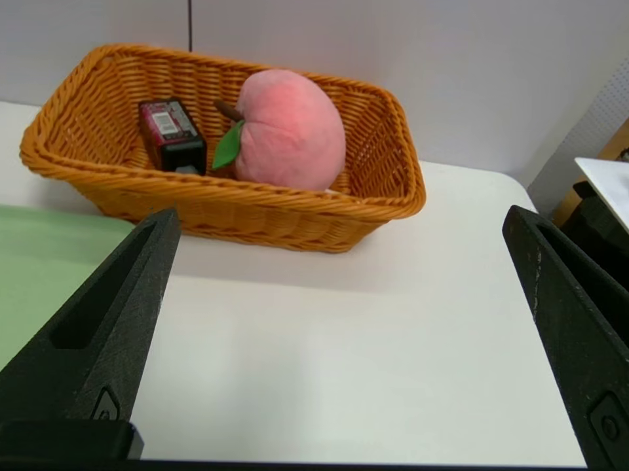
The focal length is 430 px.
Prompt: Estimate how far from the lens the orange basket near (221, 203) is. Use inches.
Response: ~12.5 in

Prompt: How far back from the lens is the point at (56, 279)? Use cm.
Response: ~31.8 cm

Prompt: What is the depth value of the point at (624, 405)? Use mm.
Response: ~77 mm

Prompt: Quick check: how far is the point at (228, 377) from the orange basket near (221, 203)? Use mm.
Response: ~125 mm

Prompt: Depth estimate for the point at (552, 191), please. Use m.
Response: ~1.516 m

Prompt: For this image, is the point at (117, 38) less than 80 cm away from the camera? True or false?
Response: true

